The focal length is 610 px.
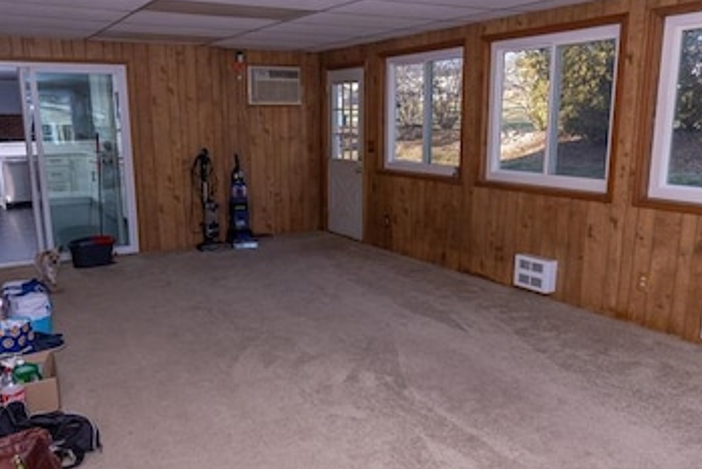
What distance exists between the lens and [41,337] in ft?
13.1

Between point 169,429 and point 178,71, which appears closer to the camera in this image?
point 169,429

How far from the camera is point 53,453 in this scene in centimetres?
249

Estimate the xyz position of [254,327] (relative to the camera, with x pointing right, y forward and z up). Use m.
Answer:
(-0.71, 4.43, -0.68)

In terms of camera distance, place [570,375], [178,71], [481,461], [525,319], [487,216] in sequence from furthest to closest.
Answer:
[178,71]
[487,216]
[525,319]
[570,375]
[481,461]

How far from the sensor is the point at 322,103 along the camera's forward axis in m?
7.82

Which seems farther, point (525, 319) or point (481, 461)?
point (525, 319)

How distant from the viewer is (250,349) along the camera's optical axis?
4.01 metres

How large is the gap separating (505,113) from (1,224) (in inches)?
275

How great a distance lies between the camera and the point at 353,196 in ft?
24.7

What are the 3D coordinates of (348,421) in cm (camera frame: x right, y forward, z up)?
(-2, 309, -95)

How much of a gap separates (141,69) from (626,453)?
19.1 feet

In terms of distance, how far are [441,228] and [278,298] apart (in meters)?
1.98

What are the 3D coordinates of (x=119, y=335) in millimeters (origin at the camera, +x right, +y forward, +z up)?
(-1657, 4265, -719)

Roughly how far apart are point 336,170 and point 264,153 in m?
0.93

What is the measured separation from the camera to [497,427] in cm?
306

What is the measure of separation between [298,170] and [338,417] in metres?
5.08

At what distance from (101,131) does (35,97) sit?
2.57 ft

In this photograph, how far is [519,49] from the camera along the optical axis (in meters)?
5.36

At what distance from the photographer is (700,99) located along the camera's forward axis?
13.8 ft

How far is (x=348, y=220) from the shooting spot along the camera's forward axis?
763 cm

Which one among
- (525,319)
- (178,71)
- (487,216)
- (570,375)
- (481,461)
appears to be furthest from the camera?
(178,71)

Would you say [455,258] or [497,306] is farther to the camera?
[455,258]
